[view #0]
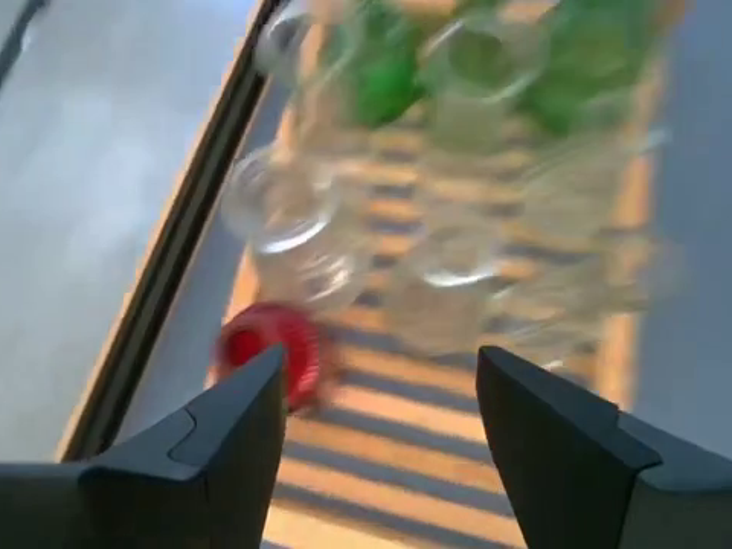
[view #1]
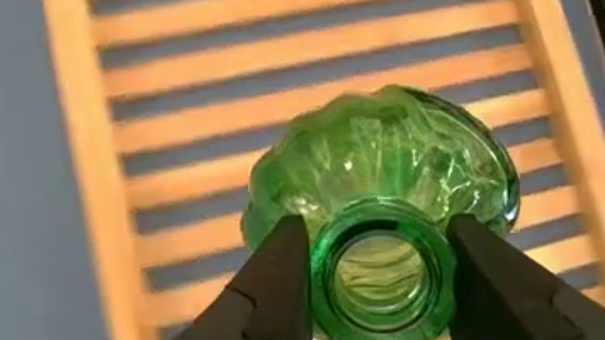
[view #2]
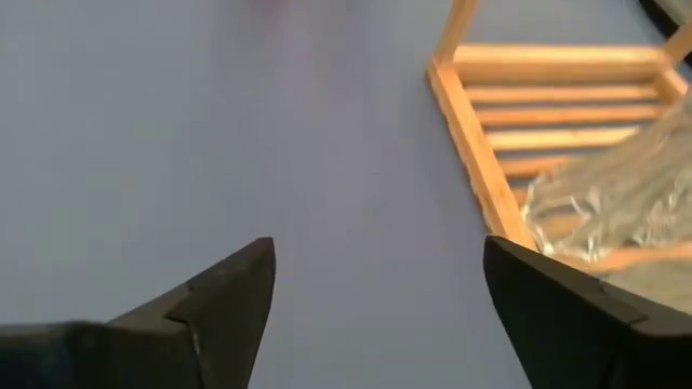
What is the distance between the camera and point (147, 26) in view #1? Somewhere near 27.0 centimetres.
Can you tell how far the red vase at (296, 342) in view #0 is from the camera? Approximately 28.8 centimetres.
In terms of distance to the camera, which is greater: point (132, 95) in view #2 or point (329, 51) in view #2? Point (329, 51) in view #2 lies farther out.
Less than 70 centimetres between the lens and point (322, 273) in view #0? yep
